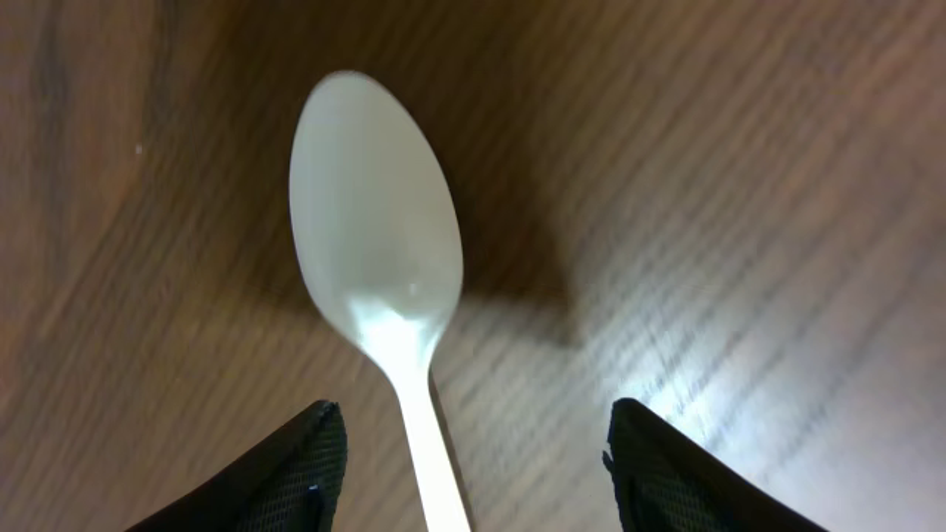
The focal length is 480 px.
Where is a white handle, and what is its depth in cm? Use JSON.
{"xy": [441, 501], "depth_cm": 12.7}
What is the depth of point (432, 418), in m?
0.119
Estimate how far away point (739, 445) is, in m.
0.117
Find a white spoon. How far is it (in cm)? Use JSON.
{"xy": [376, 234], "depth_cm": 10.7}
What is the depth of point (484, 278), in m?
0.109
